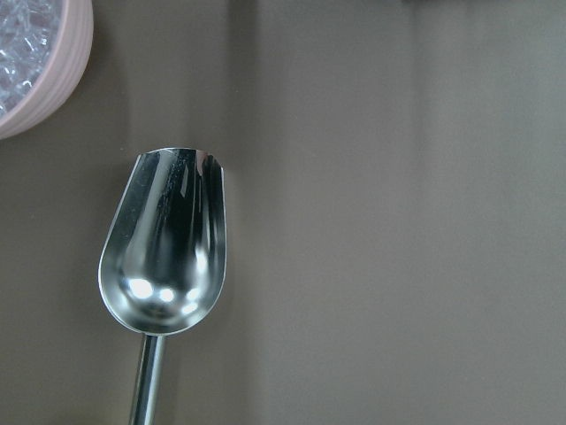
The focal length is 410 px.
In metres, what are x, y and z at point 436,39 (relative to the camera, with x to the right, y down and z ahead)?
(0.124, -0.140, 0.333)

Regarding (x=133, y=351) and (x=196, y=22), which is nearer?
(x=196, y=22)

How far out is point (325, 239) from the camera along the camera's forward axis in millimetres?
349

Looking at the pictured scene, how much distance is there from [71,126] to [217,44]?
5.66 inches

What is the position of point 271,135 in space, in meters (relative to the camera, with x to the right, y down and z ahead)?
(-0.010, -0.064, 0.345)

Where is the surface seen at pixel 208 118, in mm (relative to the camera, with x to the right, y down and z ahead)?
(-64, -79, 346)

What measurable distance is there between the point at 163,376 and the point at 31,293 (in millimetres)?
139

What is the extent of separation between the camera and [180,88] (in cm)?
34.6

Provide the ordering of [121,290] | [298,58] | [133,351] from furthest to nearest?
[133,351]
[298,58]
[121,290]

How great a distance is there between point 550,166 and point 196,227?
0.964 feet

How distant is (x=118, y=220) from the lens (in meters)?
0.325

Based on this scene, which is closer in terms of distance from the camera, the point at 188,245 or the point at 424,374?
the point at 188,245

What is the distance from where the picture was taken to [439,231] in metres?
0.344

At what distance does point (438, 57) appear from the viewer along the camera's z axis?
334 mm

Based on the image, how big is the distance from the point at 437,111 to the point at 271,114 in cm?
13.7

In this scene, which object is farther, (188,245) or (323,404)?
(323,404)

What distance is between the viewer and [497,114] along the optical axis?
0.335 m

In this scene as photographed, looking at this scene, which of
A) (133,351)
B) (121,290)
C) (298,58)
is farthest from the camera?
(133,351)

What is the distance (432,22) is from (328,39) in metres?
0.085

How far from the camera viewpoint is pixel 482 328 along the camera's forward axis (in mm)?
348

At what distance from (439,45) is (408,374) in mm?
277

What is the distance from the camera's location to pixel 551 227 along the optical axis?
1.113 ft

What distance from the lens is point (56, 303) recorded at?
36.4 centimetres
